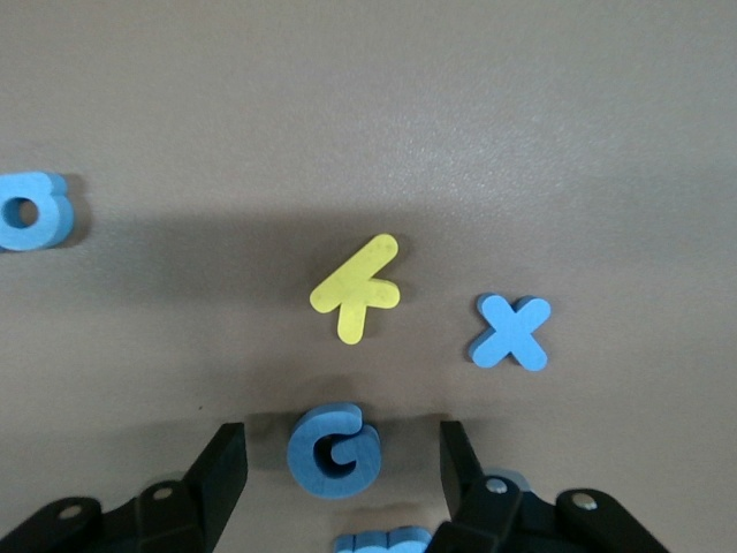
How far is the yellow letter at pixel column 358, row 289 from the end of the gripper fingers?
6.1 centimeters.
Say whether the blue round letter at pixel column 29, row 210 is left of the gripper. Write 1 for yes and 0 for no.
1
